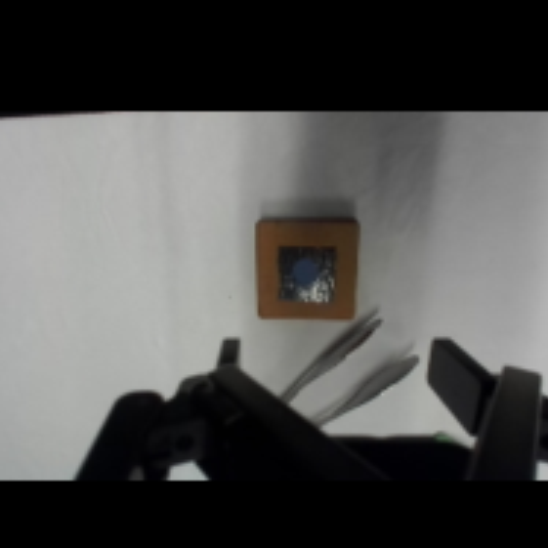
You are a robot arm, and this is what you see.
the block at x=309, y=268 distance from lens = 317 mm.
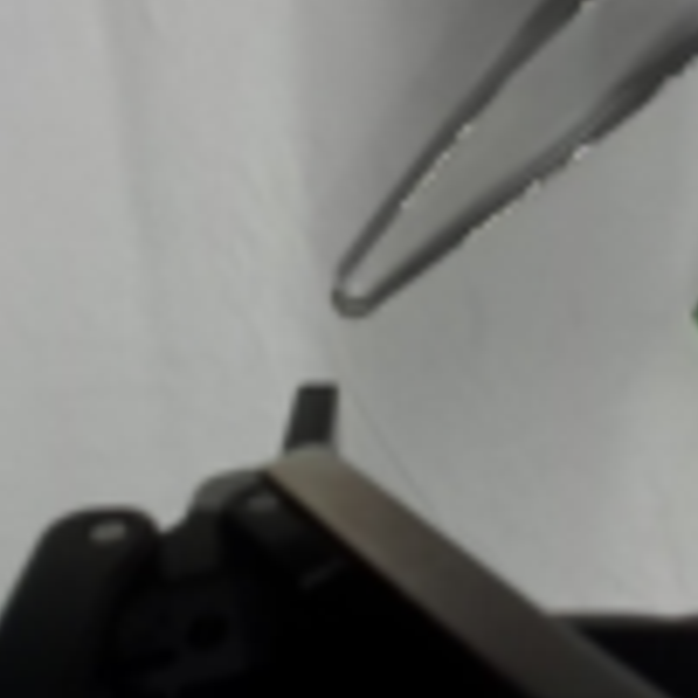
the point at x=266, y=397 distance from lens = 454 mm.
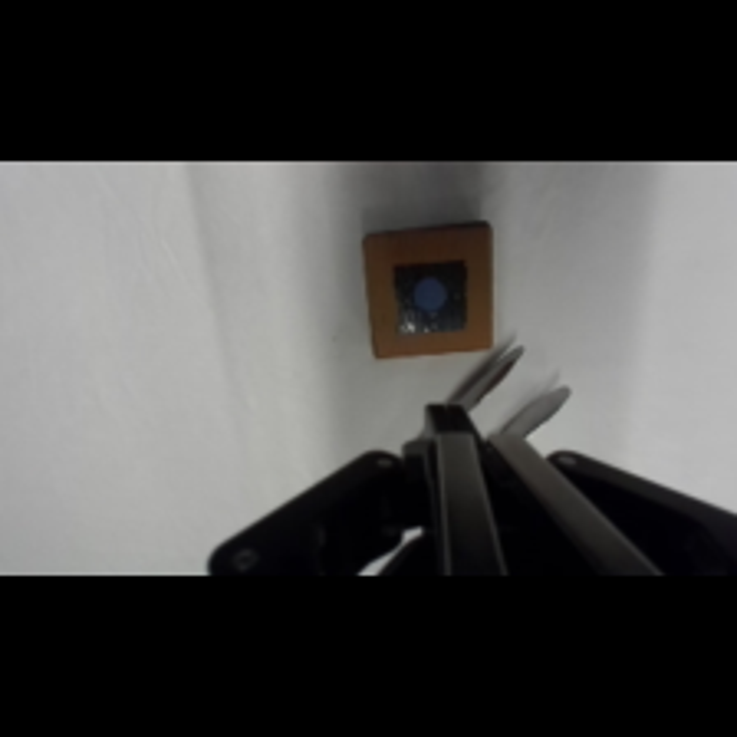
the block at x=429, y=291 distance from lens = 285 mm.
